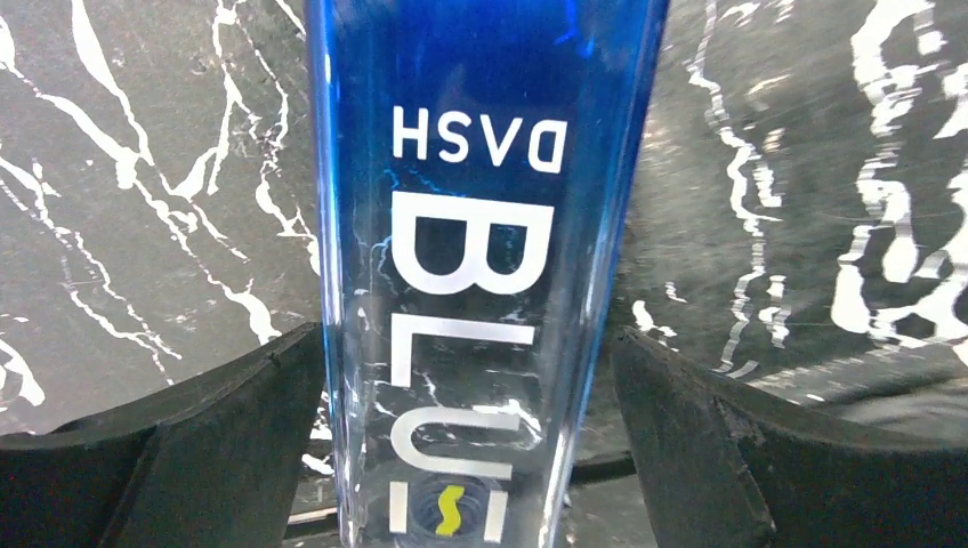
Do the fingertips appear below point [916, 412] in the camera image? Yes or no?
No.
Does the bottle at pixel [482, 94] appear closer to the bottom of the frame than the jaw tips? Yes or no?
No.
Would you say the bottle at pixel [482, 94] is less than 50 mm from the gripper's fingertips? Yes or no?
No.
